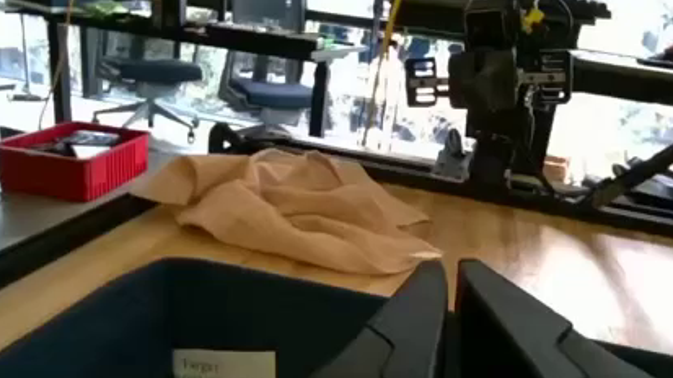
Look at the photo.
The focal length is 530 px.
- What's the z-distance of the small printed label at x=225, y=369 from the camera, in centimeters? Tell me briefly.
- The camera is separated from the small printed label at x=225, y=369 by 23.7 cm.
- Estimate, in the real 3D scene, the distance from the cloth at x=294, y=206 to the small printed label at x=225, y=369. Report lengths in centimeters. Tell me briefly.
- distance from the cloth at x=294, y=206 to the small printed label at x=225, y=369 is roughly 33.0 cm
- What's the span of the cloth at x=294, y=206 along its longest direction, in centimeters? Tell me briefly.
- The maximum extent of the cloth at x=294, y=206 is roughly 27.1 cm.
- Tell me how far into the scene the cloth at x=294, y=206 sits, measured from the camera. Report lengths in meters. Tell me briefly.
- The range from the camera to the cloth at x=294, y=206 is 0.559 m.
